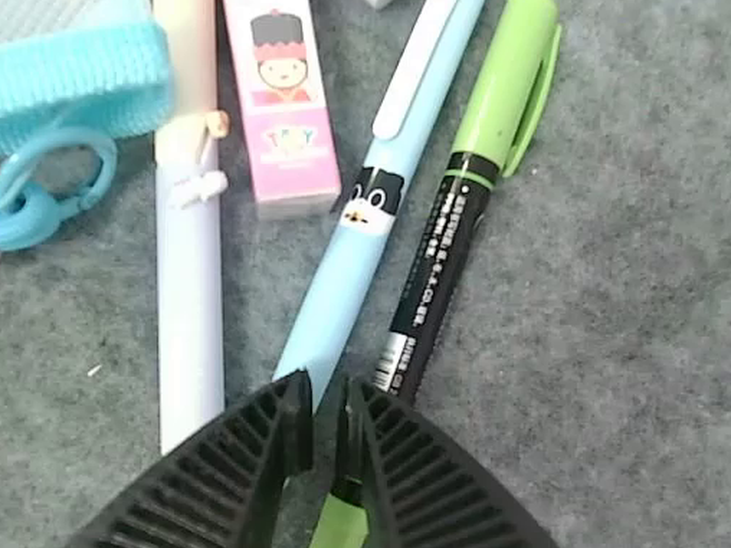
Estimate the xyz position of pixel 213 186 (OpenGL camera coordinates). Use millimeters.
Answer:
(-29, 17, -125)

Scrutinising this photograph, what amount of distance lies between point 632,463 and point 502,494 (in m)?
0.06

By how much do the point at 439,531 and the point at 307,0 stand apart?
0.10 meters

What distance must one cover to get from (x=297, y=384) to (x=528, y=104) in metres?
0.08

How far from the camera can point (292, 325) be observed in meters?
0.14

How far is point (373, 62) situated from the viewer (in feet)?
0.47

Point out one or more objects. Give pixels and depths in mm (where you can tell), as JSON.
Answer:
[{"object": "white pen", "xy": [187, 304], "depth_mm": 124}, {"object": "pink eraser", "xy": [278, 74], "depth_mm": 125}, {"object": "teal clasp ring", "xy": [51, 181]}, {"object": "light blue pen", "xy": [390, 163], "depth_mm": 130}, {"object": "green highlighter", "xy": [468, 176], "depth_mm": 134}]

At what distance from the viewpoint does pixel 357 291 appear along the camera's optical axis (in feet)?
0.42

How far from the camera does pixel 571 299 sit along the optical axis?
0.477 ft

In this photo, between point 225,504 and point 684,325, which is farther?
point 684,325

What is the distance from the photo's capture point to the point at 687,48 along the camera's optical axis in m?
0.16

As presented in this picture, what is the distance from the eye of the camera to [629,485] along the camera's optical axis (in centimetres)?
14.2

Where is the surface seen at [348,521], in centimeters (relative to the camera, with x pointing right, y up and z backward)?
(-0.3, -4.9, -12.6)

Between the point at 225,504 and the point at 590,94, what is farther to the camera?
the point at 590,94

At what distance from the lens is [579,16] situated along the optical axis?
15.2cm

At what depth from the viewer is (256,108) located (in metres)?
0.12

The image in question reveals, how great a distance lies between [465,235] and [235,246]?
0.158 ft

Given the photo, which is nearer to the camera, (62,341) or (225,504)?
(225,504)
